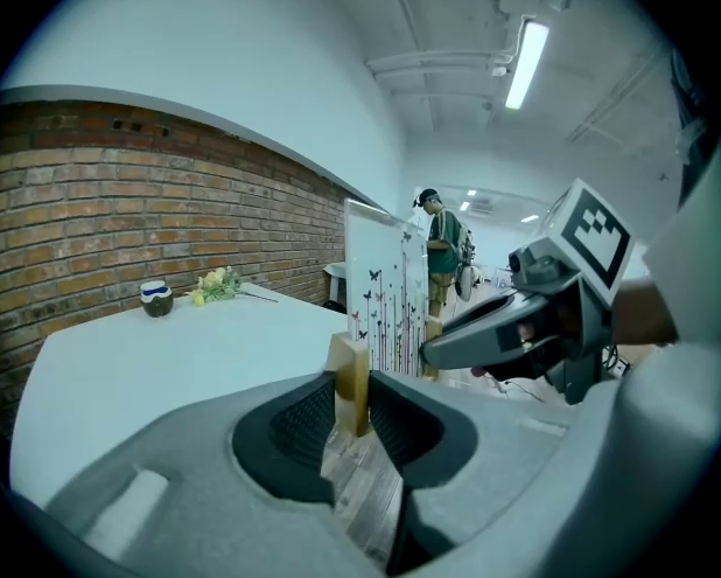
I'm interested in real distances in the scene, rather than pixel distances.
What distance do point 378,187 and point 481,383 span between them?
2.213 m

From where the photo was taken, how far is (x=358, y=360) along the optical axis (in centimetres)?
10.1

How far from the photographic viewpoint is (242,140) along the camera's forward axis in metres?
0.573

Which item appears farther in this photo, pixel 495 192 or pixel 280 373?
pixel 495 192

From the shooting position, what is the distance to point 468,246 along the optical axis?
5.428 feet

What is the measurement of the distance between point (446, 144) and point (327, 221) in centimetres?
267.4

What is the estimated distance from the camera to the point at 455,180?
2.376 metres

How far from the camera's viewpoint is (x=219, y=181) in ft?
1.849

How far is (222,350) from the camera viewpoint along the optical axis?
0.291 metres

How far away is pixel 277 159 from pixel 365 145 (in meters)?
0.994

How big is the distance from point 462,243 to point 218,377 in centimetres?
202.3

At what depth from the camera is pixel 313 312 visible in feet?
1.770

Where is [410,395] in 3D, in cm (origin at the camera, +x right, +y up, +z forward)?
(2.5, -5.2, 7.8)

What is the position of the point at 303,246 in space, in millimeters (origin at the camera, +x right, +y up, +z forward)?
(-395, 294, 1173)

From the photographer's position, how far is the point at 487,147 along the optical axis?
2.008m

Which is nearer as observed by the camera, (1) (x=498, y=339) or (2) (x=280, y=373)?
(1) (x=498, y=339)

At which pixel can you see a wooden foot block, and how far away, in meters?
[348, 381], 0.102 meters

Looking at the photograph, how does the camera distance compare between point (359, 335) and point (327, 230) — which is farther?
point (327, 230)
